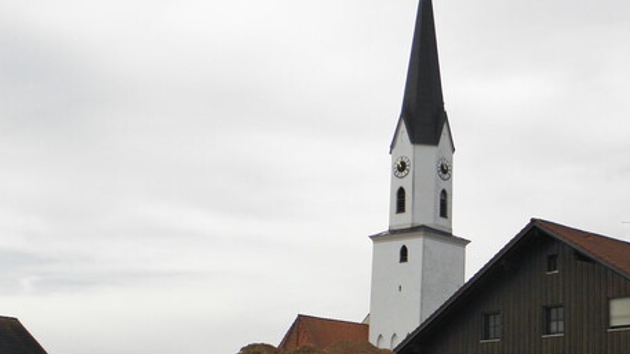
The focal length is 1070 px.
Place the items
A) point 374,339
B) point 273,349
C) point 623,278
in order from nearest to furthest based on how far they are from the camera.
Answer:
point 273,349 → point 623,278 → point 374,339

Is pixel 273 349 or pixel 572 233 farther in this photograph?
pixel 572 233

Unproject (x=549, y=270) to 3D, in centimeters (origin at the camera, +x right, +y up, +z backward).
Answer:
(861, -344, -3889)

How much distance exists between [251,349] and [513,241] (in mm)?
22892

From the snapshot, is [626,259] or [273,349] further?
[626,259]

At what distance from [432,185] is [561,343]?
41.9 meters

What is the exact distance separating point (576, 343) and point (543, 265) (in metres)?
3.36

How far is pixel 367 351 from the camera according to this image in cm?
1889

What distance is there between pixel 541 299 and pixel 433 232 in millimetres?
38975

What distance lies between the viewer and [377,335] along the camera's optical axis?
76866 millimetres

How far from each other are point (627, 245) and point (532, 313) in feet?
20.0

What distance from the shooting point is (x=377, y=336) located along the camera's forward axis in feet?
252

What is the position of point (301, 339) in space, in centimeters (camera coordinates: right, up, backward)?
(-98, -1158, -7641)

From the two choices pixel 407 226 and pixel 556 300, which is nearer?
pixel 556 300

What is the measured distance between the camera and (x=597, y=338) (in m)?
36.5

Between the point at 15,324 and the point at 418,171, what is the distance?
31197 mm

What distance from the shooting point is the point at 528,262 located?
39.6 meters

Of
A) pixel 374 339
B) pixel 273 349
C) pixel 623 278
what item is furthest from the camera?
pixel 374 339

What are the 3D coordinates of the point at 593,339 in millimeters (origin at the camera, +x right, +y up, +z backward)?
(9692, -5666, -36661)

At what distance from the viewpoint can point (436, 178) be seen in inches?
3131

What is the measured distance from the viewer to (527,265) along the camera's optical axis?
39.6m

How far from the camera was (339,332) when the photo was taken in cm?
7932

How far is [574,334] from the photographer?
3736cm
